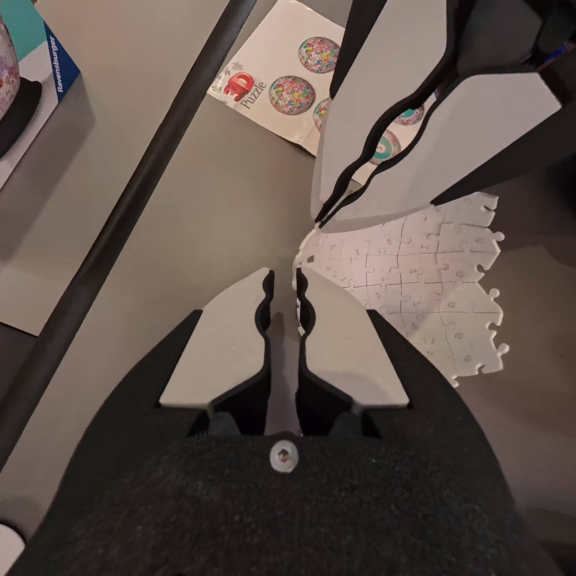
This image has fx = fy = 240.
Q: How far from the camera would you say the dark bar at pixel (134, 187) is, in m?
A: About 0.212 m
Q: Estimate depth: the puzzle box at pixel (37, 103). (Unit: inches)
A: About 7.9 in
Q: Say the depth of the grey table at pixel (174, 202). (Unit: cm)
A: About 21.3 cm
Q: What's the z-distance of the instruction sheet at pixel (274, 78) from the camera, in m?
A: About 0.241 m
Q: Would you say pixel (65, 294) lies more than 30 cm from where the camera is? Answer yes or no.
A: No
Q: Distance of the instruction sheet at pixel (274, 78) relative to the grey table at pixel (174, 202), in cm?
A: About 16.2 cm
